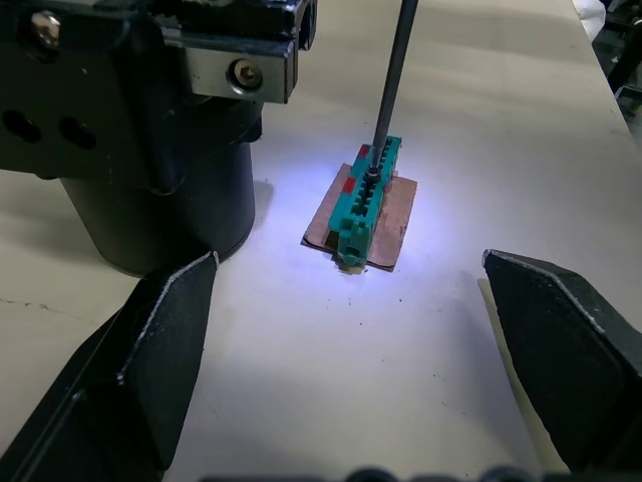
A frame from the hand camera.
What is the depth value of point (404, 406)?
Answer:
3.5in
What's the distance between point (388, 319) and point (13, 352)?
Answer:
3.5in
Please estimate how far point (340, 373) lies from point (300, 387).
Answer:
0.4in
